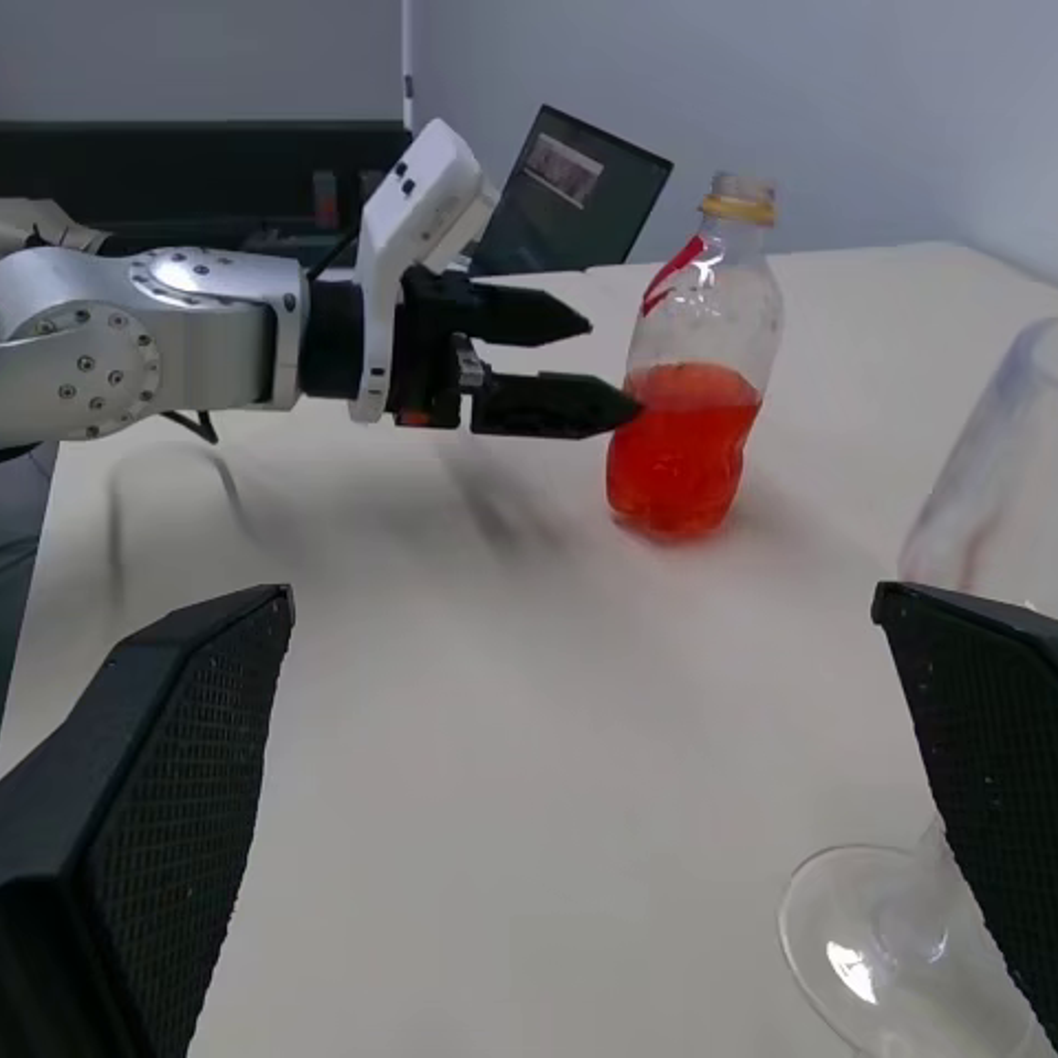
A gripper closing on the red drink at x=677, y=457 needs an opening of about 6 centimeters.
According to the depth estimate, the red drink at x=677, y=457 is 37 centimeters from the camera.
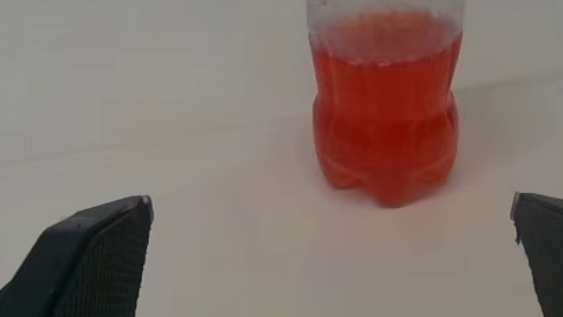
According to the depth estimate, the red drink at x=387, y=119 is 21 centimeters from the camera.
